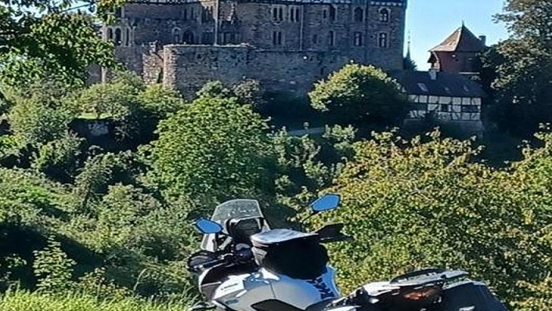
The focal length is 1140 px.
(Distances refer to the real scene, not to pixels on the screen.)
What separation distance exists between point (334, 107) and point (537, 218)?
45.0m

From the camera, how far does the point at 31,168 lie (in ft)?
209

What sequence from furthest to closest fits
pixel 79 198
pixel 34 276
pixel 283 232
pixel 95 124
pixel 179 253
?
pixel 95 124
pixel 79 198
pixel 179 253
pixel 34 276
pixel 283 232

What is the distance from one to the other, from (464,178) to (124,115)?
4326 cm

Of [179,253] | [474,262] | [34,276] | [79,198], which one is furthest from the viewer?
[79,198]

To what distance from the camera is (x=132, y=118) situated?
239ft

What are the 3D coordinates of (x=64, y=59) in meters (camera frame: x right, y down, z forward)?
(-3.02, -1.36, 16.35)

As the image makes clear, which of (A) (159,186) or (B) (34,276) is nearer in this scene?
(B) (34,276)

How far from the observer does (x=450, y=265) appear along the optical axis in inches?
1189

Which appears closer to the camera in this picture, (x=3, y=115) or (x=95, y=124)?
(x=3, y=115)

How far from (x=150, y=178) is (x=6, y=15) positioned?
154ft

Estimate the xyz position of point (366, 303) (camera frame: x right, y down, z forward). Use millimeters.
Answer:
(412, 671, 5149)

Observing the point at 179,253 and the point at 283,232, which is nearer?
the point at 283,232

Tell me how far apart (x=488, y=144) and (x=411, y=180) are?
4731cm

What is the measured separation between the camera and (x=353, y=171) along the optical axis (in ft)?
119

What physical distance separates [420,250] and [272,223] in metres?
24.4

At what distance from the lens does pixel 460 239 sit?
31110 mm

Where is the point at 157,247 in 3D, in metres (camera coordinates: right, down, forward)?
(-4.59, 3.59, 44.28)

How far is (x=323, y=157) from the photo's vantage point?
68.6 m

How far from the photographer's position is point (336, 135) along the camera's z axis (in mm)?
72083

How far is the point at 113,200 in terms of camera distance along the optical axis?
57.3m

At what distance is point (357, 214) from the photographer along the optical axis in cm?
3319

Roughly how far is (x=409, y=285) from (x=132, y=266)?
99.2ft
